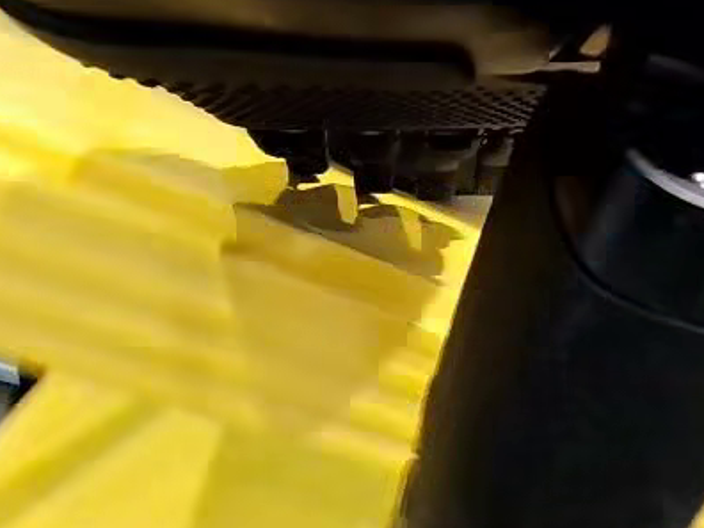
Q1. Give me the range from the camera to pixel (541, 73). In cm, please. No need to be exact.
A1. 6

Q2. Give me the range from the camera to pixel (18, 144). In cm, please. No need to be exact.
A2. 13

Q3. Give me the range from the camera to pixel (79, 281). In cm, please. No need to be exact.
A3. 14

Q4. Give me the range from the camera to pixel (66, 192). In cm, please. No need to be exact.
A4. 13

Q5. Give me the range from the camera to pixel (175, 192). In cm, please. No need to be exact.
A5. 13

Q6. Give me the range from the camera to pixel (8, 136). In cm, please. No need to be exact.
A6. 13

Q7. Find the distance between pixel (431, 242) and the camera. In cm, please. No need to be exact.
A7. 13

